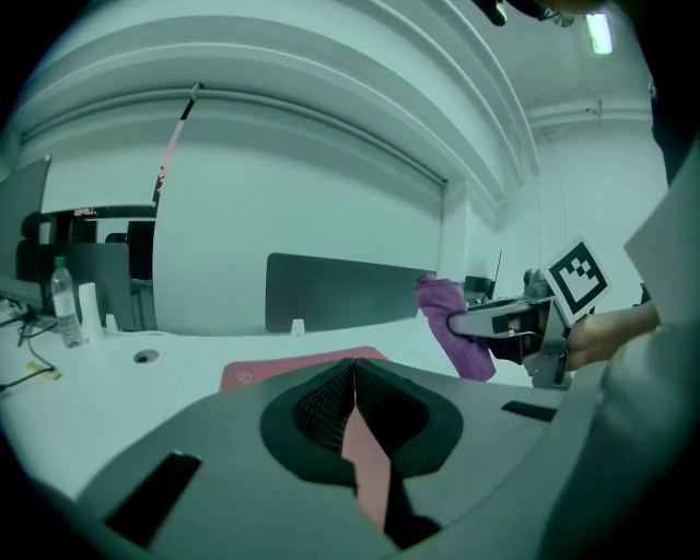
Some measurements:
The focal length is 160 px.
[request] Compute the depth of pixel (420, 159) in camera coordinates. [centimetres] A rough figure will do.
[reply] Estimated at 96 cm.
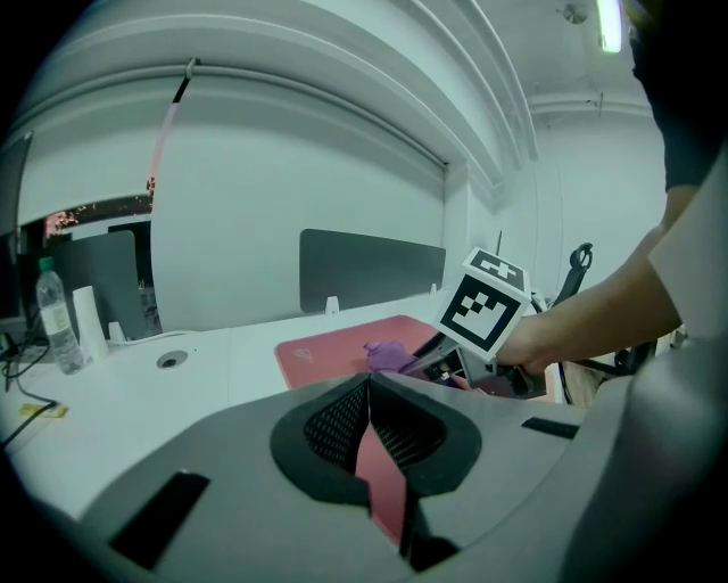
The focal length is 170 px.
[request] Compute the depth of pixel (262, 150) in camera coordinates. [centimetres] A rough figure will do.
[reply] Estimated at 49 cm.
